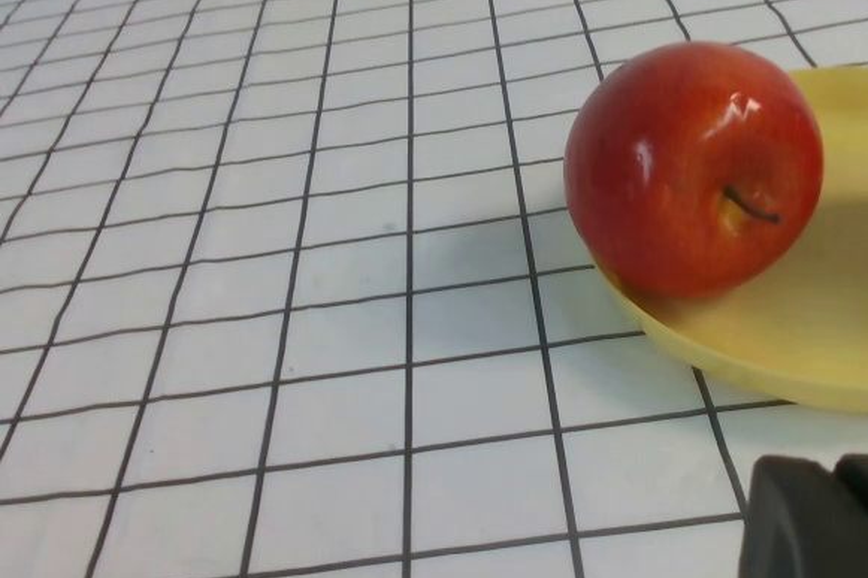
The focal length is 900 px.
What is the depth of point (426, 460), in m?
0.286
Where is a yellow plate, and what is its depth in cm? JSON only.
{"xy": [837, 327], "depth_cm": 30.0}
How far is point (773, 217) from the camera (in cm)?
28.1
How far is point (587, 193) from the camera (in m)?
0.291
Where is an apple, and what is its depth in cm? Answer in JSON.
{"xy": [695, 165], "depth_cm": 26.7}
